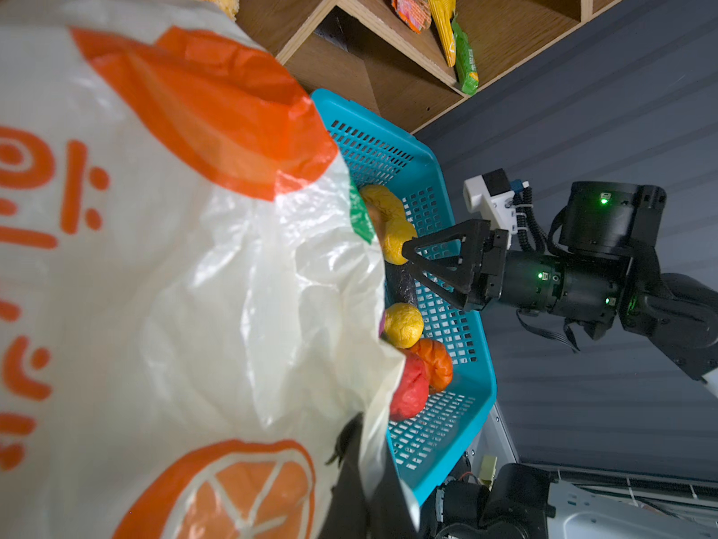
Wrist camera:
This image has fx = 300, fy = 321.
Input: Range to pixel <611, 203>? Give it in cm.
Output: 26.1 centimeters
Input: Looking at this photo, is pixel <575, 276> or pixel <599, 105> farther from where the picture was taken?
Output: pixel <599, 105>
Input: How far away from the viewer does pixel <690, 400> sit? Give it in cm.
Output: 48.8 centimeters
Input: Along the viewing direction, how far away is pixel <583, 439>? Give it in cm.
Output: 60.6 centimeters
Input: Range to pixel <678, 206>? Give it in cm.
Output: 42.4 centimeters
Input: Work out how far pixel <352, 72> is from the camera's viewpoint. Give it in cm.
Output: 49.9 centimeters
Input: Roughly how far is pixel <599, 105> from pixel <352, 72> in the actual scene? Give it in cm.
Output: 38.2 centimeters
